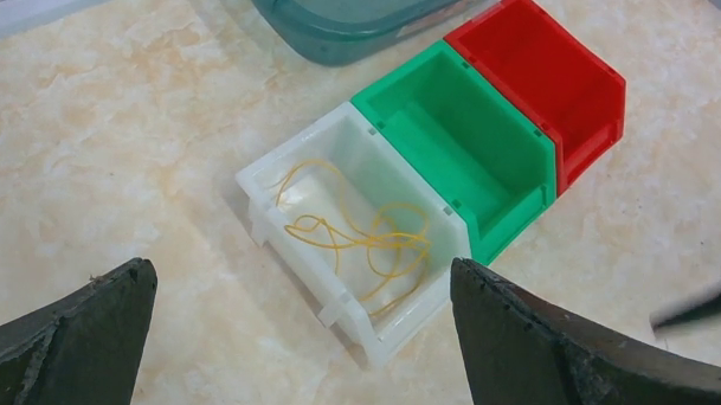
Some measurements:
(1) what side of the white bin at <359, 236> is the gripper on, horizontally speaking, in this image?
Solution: Left.
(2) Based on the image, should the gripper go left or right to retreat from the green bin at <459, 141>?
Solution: Left.
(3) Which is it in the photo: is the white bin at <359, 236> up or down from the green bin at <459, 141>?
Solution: Down.
